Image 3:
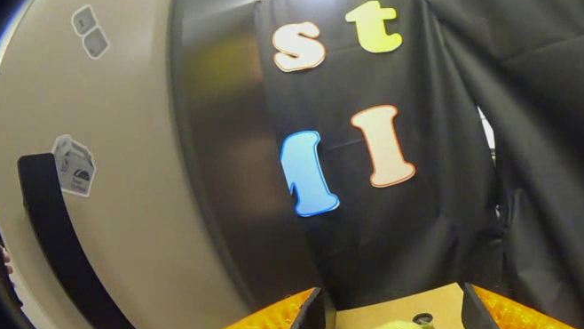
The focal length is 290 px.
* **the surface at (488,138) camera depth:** 30.7 in
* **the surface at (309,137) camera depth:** 37.1 in
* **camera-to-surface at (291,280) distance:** 17.9 in
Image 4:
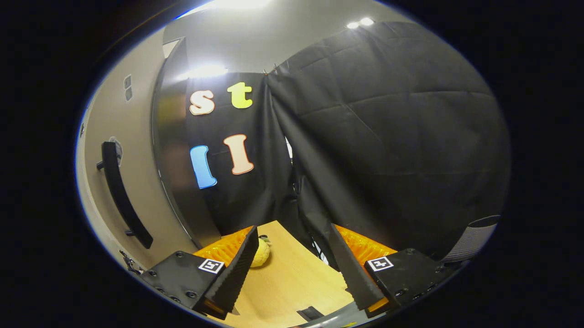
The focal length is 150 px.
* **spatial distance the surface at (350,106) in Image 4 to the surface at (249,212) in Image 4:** 39.6 in
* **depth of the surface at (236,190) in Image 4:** 37.7 in
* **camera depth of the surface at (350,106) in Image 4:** 23.3 in
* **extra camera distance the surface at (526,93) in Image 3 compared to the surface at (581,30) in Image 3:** 9.4 in
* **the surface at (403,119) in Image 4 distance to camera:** 16.0 in
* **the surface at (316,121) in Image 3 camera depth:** 38.5 in
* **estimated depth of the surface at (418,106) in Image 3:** 37.2 in
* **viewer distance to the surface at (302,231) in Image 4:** 40.1 in
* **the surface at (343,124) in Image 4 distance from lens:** 25.3 in
